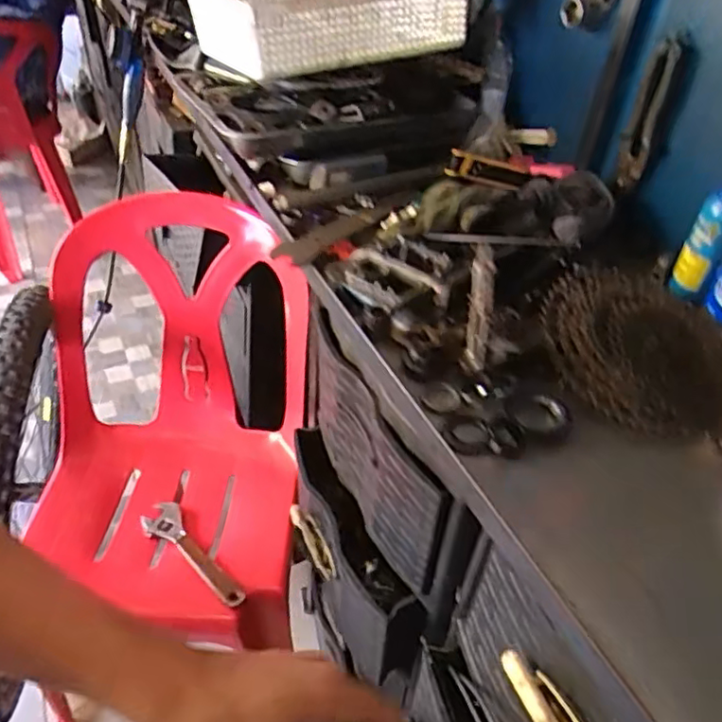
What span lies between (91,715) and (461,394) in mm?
967

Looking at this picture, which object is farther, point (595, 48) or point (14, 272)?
point (14, 272)

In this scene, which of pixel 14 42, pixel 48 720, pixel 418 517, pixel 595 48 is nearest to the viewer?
pixel 418 517

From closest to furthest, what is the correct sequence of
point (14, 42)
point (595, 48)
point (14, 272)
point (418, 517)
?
1. point (418, 517)
2. point (595, 48)
3. point (14, 42)
4. point (14, 272)

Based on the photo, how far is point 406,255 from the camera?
686 millimetres

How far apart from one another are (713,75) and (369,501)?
605mm

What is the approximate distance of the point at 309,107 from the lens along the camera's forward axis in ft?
2.60

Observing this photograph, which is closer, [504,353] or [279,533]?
[504,353]

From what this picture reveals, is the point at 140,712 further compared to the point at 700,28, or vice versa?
the point at 700,28

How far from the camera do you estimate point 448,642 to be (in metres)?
0.65

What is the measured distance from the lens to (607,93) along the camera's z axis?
763 mm

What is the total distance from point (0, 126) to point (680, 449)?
6.474ft

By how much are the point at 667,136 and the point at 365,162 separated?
0.37m

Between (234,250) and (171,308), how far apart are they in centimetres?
14.9

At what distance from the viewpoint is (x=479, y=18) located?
90.0 cm

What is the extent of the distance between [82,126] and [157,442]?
2007 mm

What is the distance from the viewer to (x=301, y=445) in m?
0.87

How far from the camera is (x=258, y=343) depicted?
1244 millimetres

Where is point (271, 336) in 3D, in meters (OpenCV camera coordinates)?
(-0.177, -0.049, 1.236)

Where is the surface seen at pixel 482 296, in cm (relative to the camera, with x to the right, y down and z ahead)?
(10.0, -5.3, 50.3)

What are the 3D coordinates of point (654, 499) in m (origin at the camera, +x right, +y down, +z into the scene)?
(0.288, 0.136, 0.593)

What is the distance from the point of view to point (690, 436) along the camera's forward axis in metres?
0.55

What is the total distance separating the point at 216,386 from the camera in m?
1.07
